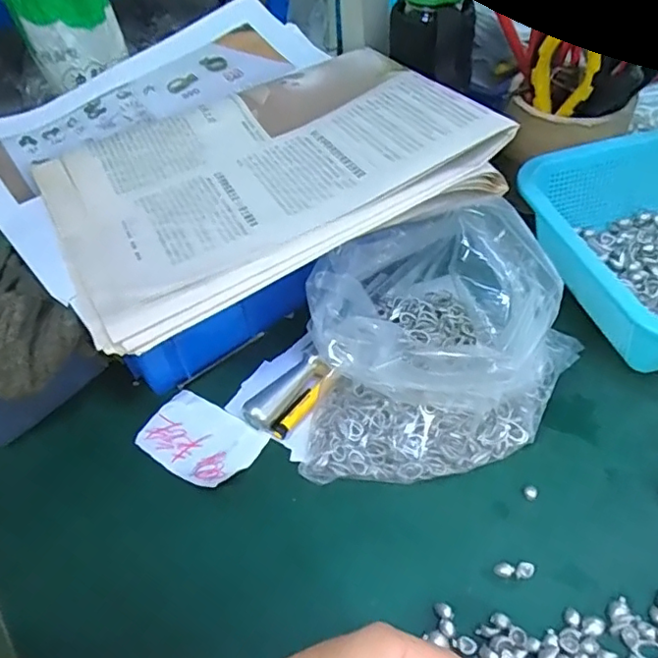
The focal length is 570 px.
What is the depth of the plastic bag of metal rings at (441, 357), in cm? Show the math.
Edges: (441, 214), (441, 476)
Physical span ≈ 16.6 cm
Span in pixels = 476 − 214 = 262 px
Distance from the camera = focal length × physical span ÷ span in pixels = 570 × 16.6 ÷ 262 = 36.1 cm
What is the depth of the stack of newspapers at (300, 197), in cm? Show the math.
Edges: (77, 301), (512, 122)
Physical span ≈ 32.1 cm
Span in pixels = √((512 − 77)² + (301 − 122)²) = 470 px
Distance from the camera = focal length × physical span ÷ span in pixels = 570 × 32.1 ÷ 470 = 38.9 cm
